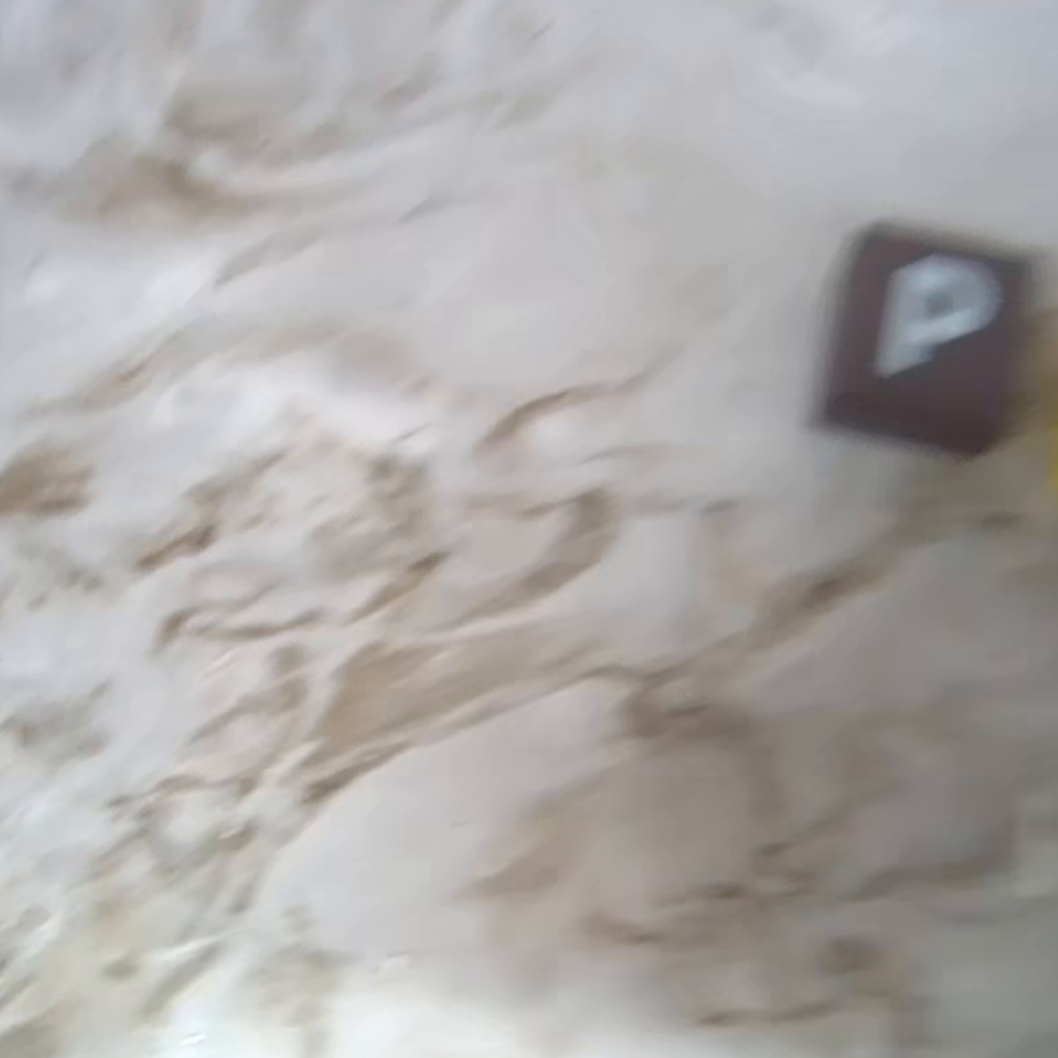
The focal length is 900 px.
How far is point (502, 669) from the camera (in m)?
0.161
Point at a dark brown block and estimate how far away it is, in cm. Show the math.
Position in the image: (935, 295)
Opposite edges: (835, 319), (1021, 360)
Apparent size = sqrt((1021 - 835)**2 + (360 - 319)**2) = 190 px
Physical size ~ 3.0 cm
Distance from the camera = focal length * physical size / apparent size = 900 * 3.0 / 190 = 14.2 cm
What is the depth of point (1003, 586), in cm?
15.6
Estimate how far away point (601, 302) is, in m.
0.168
